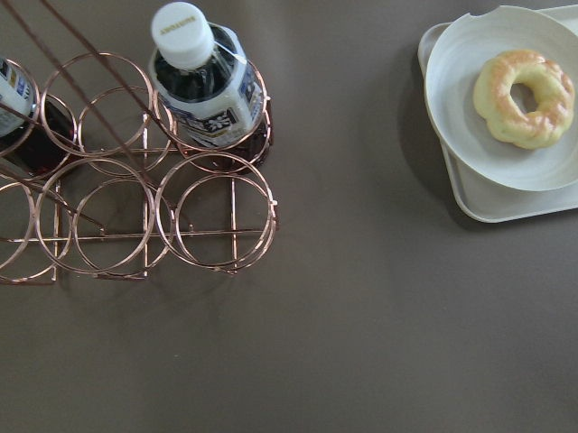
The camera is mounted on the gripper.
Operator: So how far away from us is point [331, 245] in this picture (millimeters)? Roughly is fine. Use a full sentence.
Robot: Point [331, 245] has a depth from the camera of 419 millimeters.
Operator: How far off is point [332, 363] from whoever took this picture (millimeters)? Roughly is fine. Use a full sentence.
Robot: The image puts point [332, 363] at a depth of 399 millimeters.
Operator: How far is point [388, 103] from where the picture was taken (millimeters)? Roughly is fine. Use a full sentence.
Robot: The z-distance from the camera to point [388, 103] is 446 millimeters.
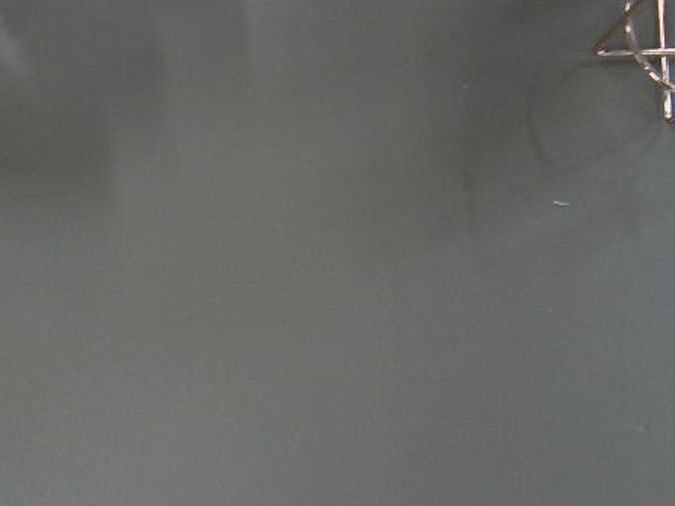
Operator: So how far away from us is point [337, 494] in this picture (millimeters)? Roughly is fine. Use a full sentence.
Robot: Point [337, 494] has a depth from the camera of 422 millimeters.
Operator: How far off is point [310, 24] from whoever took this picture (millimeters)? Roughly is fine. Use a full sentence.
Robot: The image puts point [310, 24] at a depth of 434 millimeters.
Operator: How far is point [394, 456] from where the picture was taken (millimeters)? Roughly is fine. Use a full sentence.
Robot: The z-distance from the camera to point [394, 456] is 422 millimeters.
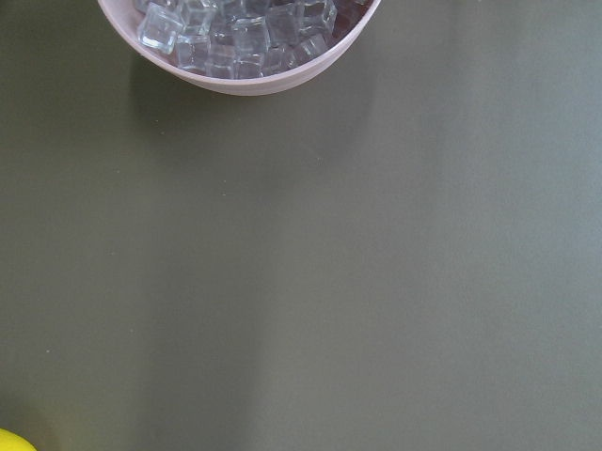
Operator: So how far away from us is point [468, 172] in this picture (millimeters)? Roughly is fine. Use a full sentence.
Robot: Point [468, 172] has a depth from the camera of 350 millimeters.
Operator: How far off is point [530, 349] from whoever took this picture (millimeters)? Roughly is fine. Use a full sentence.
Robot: The image puts point [530, 349] at a depth of 338 millimeters.
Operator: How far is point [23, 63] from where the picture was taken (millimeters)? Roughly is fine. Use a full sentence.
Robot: The z-distance from the camera to point [23, 63] is 371 millimeters.
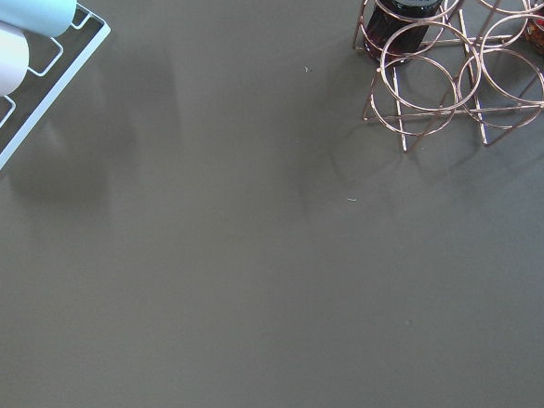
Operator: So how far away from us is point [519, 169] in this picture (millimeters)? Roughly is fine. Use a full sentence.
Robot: Point [519, 169] has a depth from the camera of 472 millimeters.
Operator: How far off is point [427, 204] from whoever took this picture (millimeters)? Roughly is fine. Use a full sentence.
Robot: The image puts point [427, 204] at a depth of 470 millimeters.
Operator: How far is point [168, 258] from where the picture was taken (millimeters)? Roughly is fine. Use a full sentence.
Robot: The z-distance from the camera to point [168, 258] is 473 millimeters.
